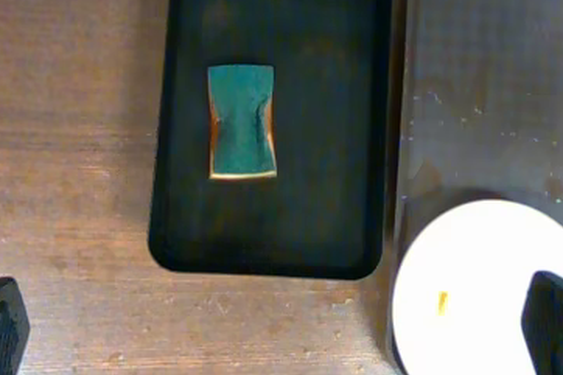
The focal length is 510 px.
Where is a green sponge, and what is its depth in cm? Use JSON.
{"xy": [240, 83], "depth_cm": 42.3}
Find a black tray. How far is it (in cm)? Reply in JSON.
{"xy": [282, 8], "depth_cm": 46.2}
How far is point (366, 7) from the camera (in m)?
0.47
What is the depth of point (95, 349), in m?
0.42
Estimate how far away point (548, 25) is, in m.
0.49
